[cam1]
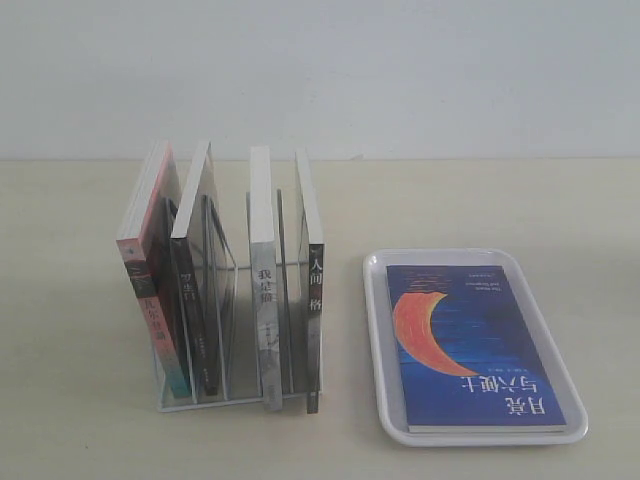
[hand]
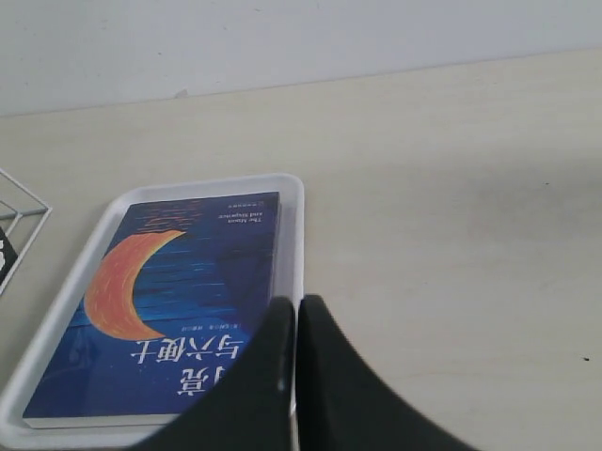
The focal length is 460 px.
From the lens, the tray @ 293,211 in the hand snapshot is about 424 mm away.
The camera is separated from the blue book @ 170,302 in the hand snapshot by 342 mm.
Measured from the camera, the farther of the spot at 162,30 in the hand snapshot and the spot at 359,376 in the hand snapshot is the spot at 162,30 in the hand snapshot.
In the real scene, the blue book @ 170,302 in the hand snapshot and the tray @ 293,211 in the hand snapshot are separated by 137 mm, point to point.
